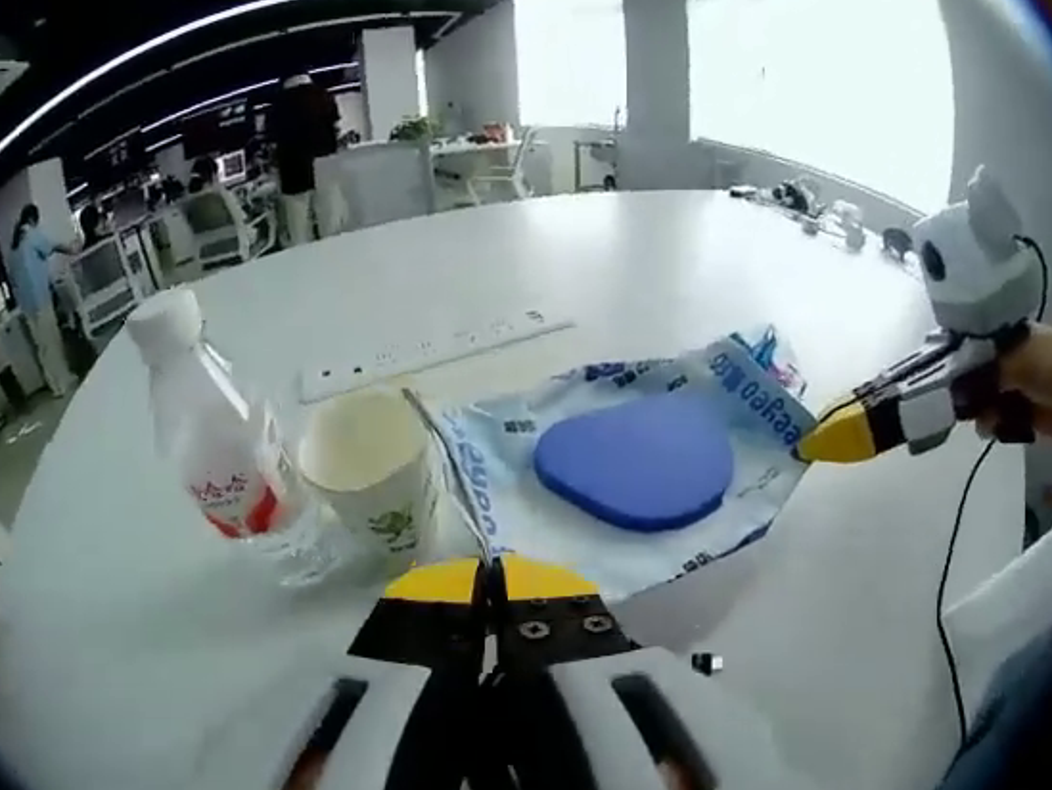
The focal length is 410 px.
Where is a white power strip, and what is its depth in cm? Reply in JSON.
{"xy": [407, 357], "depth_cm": 39.5}
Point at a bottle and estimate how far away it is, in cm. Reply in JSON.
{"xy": [215, 428], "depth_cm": 13.5}
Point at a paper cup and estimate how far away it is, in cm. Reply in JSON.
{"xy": [365, 449], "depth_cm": 19.7}
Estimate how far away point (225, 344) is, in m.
0.458
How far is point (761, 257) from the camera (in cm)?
60.3
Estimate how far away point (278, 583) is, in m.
0.202
